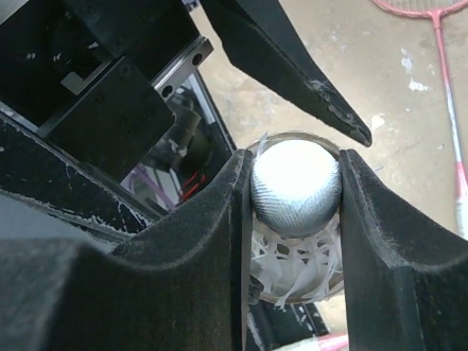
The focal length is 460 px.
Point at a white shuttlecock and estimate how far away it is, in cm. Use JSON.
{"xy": [295, 193], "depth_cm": 11.9}
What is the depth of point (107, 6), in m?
0.152
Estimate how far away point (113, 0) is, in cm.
15.2
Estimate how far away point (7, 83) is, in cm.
14.7
